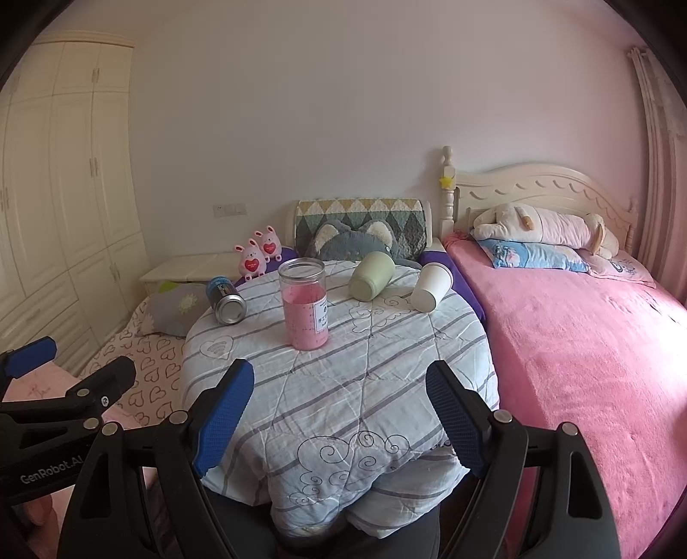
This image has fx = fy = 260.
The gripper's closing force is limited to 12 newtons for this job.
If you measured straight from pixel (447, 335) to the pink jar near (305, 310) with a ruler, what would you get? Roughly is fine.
24 cm

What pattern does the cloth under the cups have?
It has grey stripes and curly line drawings on a pale background.

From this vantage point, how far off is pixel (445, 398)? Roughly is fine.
9 cm

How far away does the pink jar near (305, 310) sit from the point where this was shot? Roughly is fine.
38 cm

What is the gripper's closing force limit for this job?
The closing force limit is 12 newtons.

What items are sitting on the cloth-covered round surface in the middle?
There is a can, a clear jar with pink contents, a green cup and a white cup.

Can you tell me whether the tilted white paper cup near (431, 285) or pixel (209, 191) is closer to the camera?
the tilted white paper cup near (431, 285)

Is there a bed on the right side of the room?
Yes, there is.

